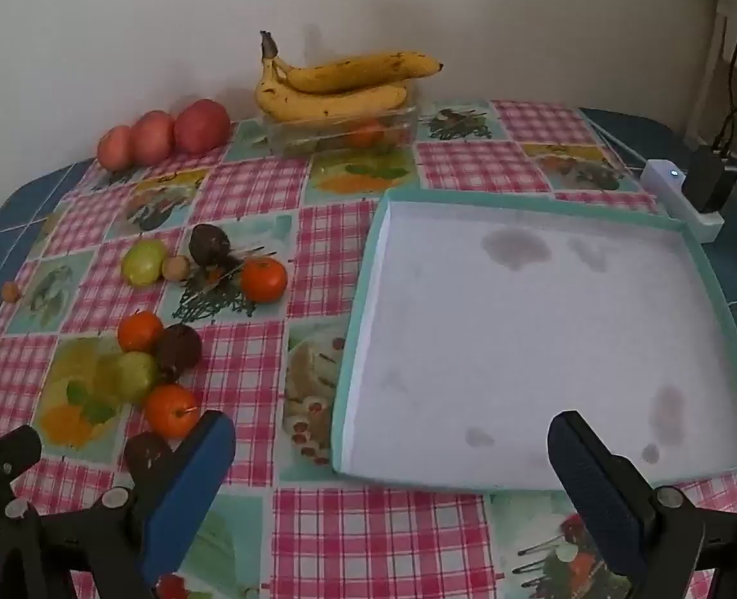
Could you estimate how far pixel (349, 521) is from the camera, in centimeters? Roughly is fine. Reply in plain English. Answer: Measured from the camera, pixel (349, 521) is 20 cm away.
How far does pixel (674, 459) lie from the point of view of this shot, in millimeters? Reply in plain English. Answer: The estimated depth of pixel (674, 459) from the camera is 190 mm.
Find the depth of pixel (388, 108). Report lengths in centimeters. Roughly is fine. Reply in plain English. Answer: From where the picture was taken, pixel (388, 108) is about 41 cm away.
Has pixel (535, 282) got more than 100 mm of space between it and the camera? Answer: Yes
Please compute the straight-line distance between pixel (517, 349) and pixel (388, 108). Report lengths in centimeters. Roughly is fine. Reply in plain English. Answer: The segment joining pixel (517, 349) and pixel (388, 108) has a length of 30 cm.
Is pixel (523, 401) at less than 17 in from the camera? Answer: Yes
